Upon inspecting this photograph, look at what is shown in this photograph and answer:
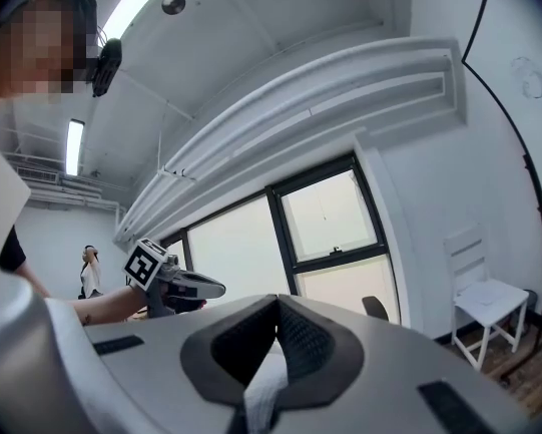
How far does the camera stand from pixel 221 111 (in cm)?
154.3

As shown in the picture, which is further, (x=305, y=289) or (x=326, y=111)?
(x=305, y=289)

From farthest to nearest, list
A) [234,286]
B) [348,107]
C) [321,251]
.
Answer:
[234,286]
[321,251]
[348,107]

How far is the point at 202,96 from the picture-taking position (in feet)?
5.59

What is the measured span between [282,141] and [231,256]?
4.605 ft

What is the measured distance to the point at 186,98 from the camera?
1.65 metres

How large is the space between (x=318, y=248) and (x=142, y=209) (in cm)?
225.5

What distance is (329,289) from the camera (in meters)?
1.28

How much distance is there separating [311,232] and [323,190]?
1.335 ft

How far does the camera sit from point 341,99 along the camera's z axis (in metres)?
0.90

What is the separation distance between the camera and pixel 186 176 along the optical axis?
4.567 ft

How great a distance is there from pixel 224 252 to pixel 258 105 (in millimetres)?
1636

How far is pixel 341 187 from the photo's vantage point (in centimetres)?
130.0

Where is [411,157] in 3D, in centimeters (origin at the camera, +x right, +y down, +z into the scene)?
(99.7, -43.2, 80.1)

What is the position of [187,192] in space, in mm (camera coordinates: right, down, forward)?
(-1038, -302, 1754)

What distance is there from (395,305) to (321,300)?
2.263ft

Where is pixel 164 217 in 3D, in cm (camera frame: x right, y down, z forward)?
(-167.7, -0.7, 212.6)

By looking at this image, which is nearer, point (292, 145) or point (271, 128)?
point (271, 128)

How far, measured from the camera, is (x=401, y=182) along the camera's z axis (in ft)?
2.73

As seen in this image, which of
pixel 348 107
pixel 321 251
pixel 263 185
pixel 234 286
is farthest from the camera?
pixel 234 286

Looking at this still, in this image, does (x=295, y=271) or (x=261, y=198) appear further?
(x=261, y=198)

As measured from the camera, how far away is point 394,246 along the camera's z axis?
2.819 feet

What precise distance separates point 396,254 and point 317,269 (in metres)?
0.67
